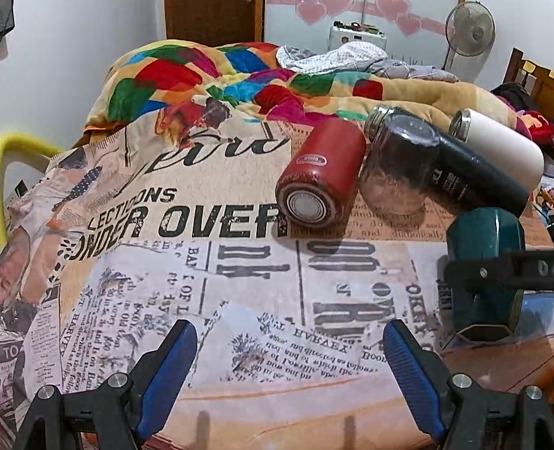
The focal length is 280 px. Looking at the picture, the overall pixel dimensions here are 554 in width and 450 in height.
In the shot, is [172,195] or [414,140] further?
[172,195]

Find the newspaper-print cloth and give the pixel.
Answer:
(208,285)

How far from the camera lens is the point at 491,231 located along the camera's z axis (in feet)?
0.522

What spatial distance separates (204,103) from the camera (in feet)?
1.589

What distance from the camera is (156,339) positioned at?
17.7 cm

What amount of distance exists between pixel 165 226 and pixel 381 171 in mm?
209

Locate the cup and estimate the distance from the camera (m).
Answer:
(484, 236), 0.161 m

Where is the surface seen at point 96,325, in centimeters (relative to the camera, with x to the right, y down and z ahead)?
(-14.9, 7.7, 18.2)

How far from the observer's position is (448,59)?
1421 millimetres

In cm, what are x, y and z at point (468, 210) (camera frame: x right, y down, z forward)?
(21.0, -2.1, 25.6)

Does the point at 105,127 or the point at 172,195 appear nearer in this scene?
the point at 172,195

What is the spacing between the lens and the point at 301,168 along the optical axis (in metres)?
0.209

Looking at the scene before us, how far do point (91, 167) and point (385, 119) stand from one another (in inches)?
22.97

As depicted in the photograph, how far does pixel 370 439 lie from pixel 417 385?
0.106 metres

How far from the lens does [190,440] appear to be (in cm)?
13.0

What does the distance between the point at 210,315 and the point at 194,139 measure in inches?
14.03

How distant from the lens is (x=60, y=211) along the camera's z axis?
34.6cm

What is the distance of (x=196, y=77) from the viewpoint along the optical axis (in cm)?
64.1
